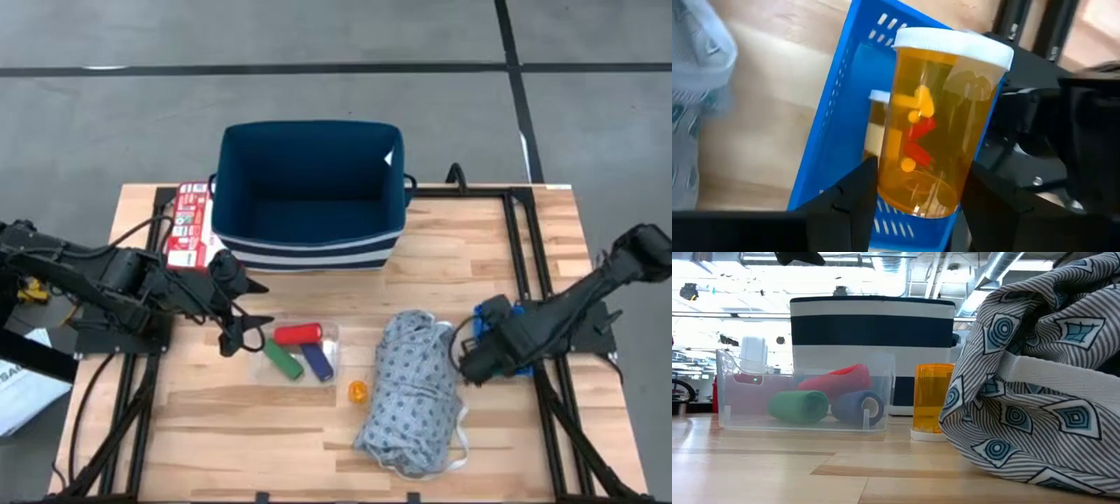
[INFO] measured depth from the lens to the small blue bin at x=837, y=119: 18.7 centimetres
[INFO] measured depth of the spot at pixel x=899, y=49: 8.5 centimetres
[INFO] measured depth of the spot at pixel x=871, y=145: 17.2 centimetres
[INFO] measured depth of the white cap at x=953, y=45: 7.1 centimetres
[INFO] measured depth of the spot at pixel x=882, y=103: 16.4 centimetres
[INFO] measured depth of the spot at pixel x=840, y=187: 7.1 centimetres
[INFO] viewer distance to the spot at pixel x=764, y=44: 16.9 centimetres
